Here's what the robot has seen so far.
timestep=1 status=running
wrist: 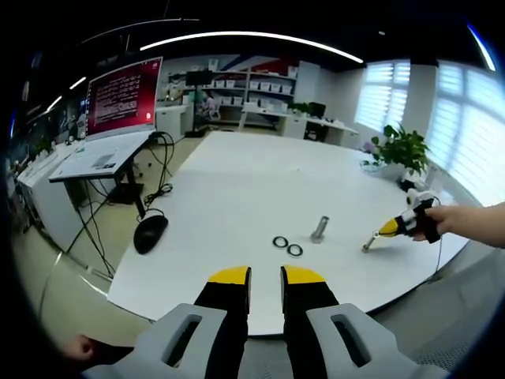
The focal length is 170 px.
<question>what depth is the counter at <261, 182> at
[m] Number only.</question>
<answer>0.589</answer>
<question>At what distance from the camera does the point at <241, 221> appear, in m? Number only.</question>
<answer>0.412</answer>
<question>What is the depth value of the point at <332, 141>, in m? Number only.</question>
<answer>3.337</answer>
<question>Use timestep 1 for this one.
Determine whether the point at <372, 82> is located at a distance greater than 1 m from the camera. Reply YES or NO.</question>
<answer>YES</answer>
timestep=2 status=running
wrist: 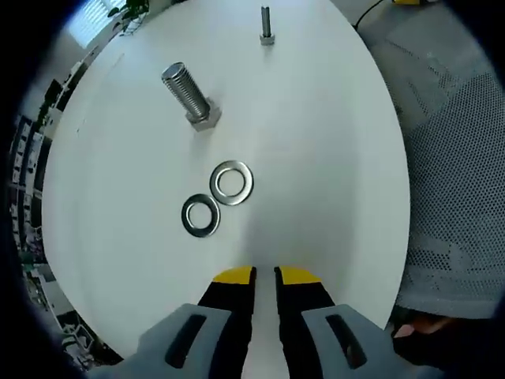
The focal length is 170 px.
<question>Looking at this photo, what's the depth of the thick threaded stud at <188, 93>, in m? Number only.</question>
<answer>0.103</answer>
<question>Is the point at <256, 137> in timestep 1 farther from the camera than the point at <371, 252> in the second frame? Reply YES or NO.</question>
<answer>YES</answer>
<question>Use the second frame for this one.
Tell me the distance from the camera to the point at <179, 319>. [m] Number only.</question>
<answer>0.049</answer>
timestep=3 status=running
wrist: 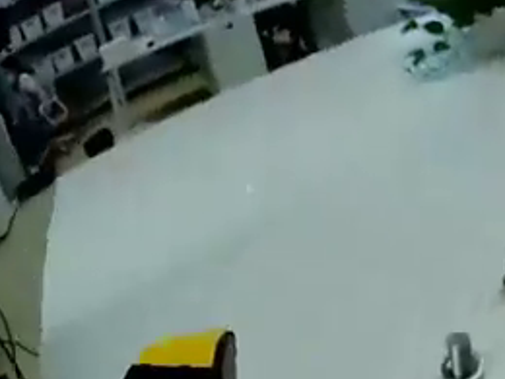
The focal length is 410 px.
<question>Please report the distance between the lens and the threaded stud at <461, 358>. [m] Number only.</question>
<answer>0.290</answer>
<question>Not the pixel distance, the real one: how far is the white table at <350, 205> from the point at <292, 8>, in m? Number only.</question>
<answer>3.450</answer>
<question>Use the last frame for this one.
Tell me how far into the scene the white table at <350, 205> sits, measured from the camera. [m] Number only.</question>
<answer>0.588</answer>
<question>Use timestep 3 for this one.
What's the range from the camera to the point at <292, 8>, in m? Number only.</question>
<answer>3.592</answer>
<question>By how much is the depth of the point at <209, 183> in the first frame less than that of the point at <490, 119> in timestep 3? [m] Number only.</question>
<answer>0.092</answer>
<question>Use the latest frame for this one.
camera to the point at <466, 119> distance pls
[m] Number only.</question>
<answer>0.663</answer>
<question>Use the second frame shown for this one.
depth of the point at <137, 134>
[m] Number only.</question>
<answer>0.155</answer>
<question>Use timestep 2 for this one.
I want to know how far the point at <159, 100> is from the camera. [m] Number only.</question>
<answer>0.160</answer>
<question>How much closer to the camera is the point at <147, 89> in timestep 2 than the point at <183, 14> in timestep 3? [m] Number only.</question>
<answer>2.960</answer>
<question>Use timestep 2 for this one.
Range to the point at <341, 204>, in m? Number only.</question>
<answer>0.132</answer>
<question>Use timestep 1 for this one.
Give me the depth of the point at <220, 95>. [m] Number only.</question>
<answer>4.495</answer>
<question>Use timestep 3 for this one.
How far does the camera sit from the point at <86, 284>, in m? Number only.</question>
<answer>0.665</answer>
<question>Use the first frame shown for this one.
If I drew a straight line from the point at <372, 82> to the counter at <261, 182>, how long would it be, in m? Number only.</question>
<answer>4.091</answer>
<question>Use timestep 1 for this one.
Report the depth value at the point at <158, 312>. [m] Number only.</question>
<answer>0.184</answer>
